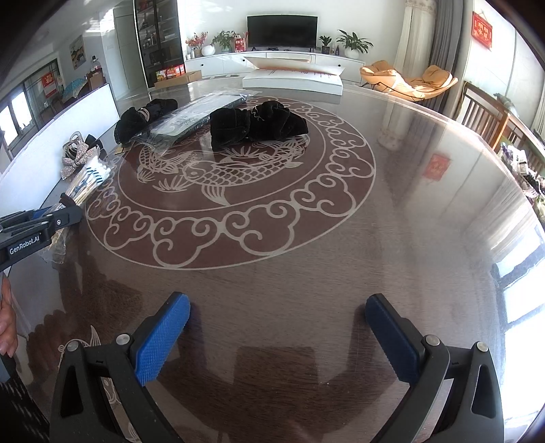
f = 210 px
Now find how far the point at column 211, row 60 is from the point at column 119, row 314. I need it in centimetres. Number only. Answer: 320.4
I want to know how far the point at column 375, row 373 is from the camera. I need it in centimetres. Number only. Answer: 8.8
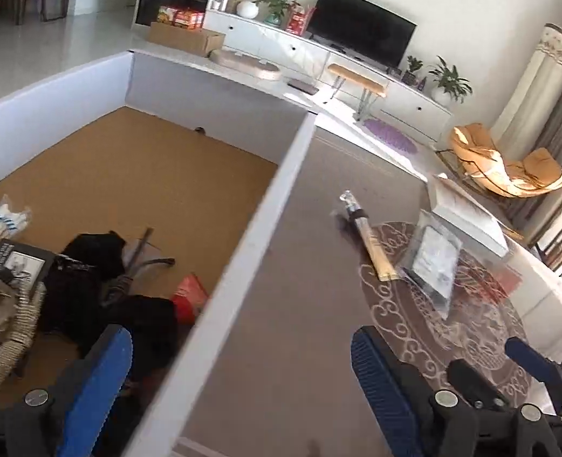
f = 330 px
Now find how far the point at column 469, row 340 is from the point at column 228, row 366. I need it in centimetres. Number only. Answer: 32.2
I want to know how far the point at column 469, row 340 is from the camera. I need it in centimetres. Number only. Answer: 37.2
